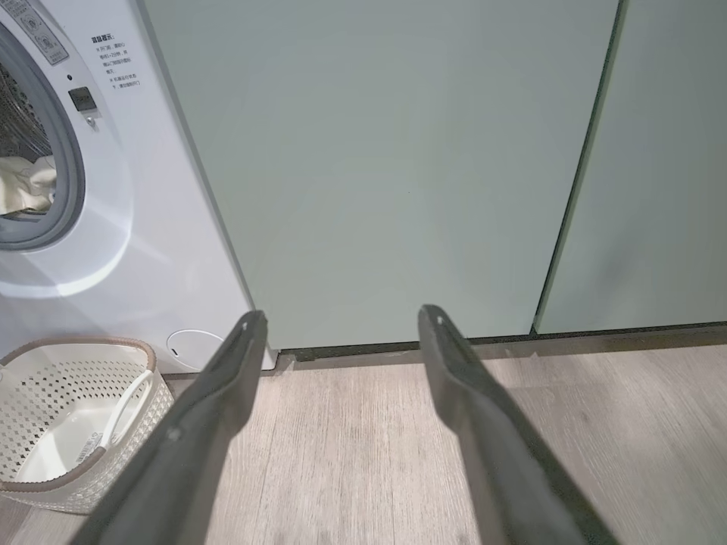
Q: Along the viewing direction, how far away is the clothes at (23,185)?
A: 519 mm
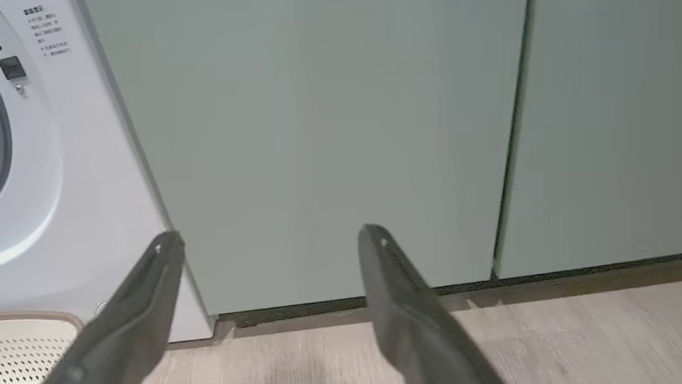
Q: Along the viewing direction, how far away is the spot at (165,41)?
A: 391 mm
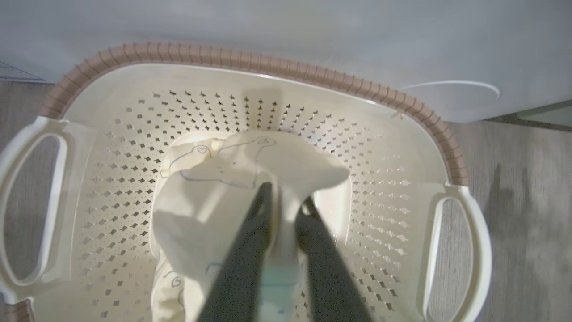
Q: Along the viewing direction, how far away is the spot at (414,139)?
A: 146 mm
